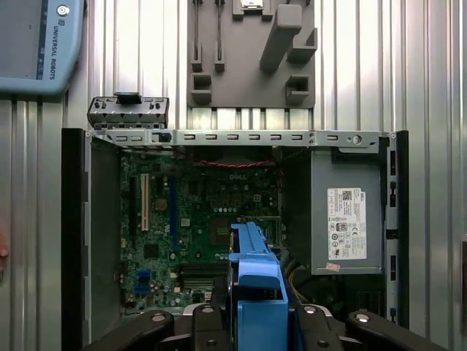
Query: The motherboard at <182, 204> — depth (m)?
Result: ~0.44 meters.
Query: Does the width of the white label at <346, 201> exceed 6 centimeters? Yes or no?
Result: No.
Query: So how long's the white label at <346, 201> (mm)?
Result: ~77 millimeters.
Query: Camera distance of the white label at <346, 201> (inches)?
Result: ~12 inches.
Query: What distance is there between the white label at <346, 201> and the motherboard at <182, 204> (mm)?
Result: ~240 millimeters.
